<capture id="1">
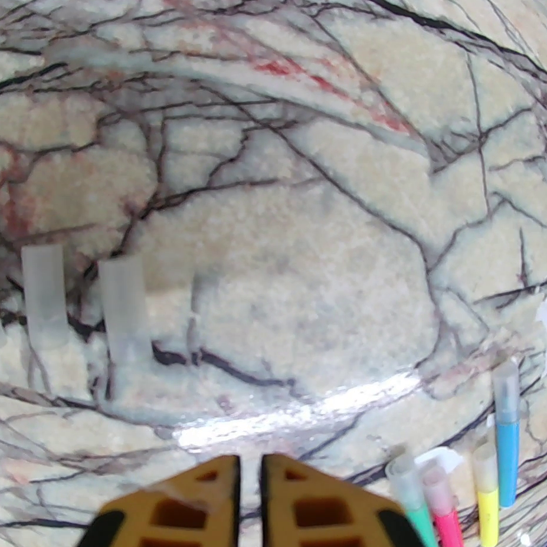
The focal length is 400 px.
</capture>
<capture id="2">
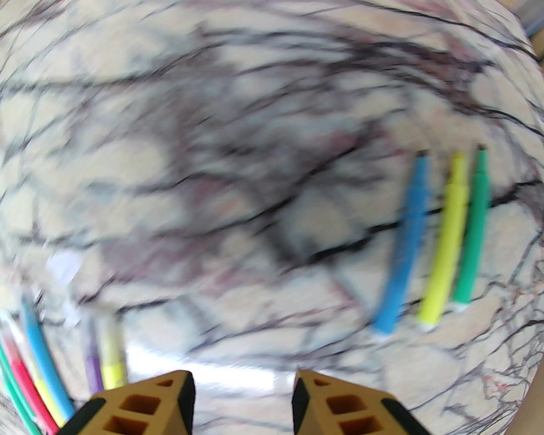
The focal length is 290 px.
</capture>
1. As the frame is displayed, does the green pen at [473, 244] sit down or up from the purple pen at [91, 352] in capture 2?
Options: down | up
up
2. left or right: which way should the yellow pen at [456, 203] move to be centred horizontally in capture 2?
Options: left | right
left
